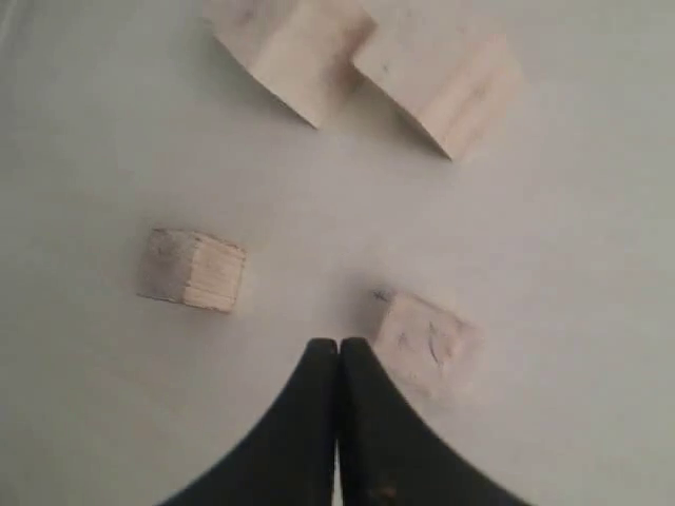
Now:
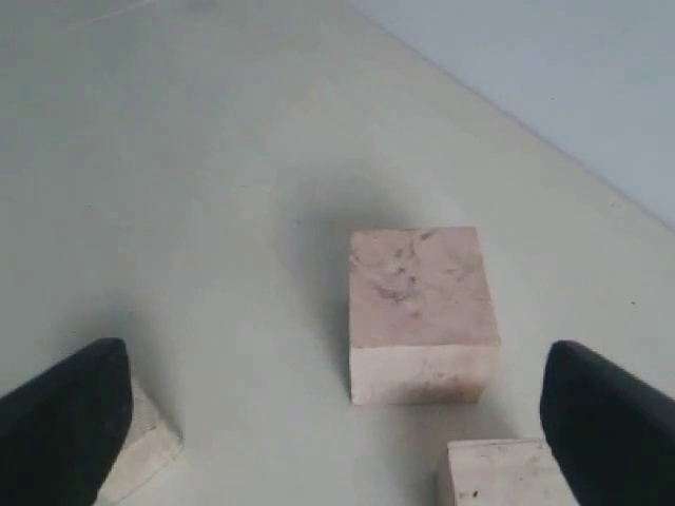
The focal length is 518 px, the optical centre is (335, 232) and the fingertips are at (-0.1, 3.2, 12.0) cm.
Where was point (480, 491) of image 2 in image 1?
[389, 66]
